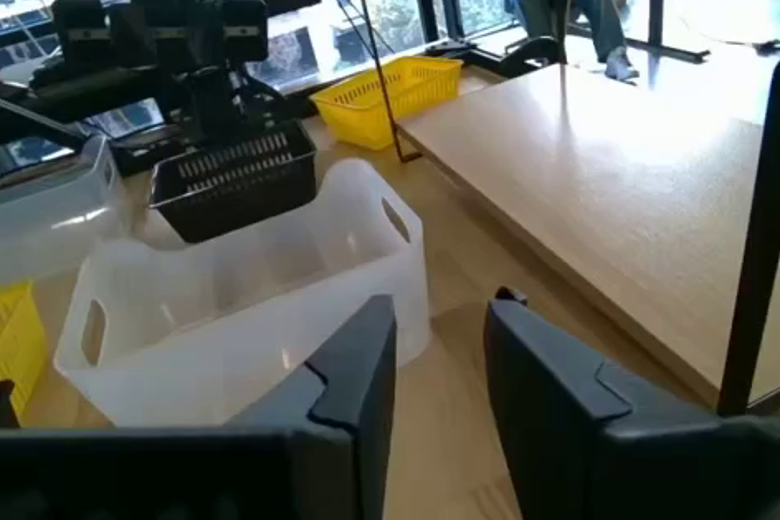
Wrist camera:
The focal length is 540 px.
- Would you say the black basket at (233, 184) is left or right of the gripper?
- The side of the gripper that the black basket at (233, 184) is on is the left.
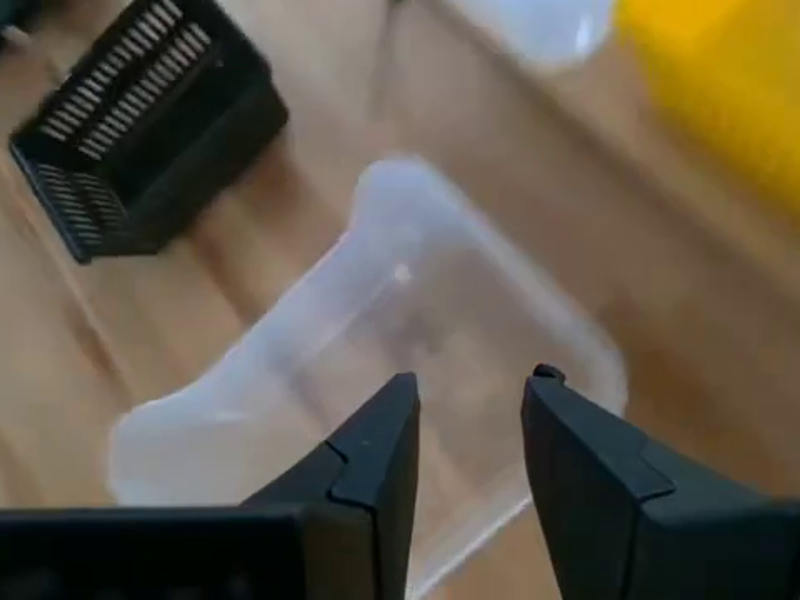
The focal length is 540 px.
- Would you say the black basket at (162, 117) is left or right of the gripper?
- The side of the gripper that the black basket at (162, 117) is on is the left.
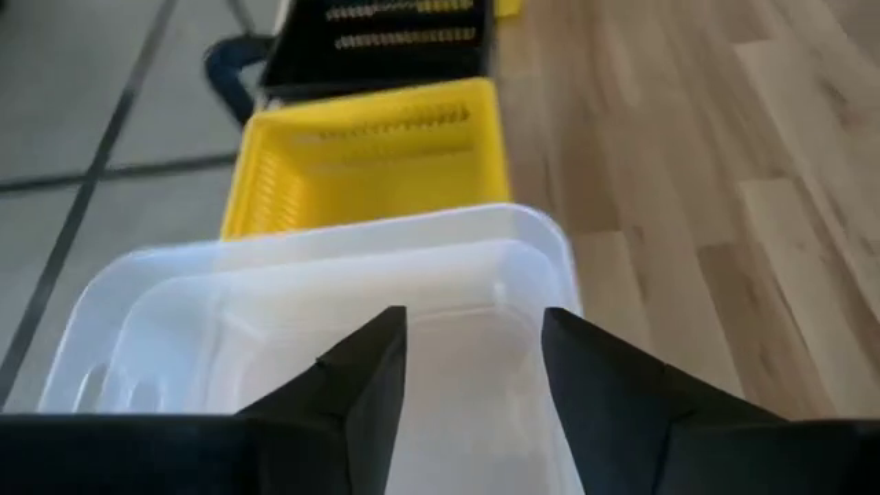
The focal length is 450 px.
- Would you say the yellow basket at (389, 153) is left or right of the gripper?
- The side of the gripper that the yellow basket at (389, 153) is on is the left.
